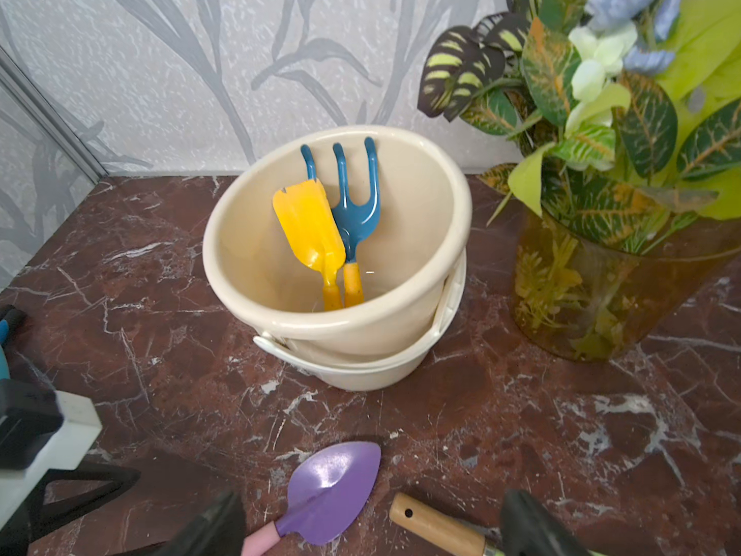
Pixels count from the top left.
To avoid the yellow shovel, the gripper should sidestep right.
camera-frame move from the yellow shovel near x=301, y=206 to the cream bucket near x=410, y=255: 115 millimeters to the right, 34 millimeters down and 74 millimeters forward
